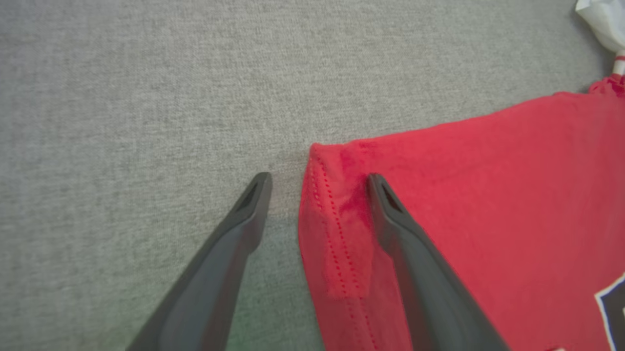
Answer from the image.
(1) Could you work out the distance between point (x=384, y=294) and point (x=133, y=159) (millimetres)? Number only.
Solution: 111
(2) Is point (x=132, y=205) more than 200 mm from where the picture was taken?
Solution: no
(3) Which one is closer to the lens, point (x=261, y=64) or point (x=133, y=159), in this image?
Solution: point (x=133, y=159)
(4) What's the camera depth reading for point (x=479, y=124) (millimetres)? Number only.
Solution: 126
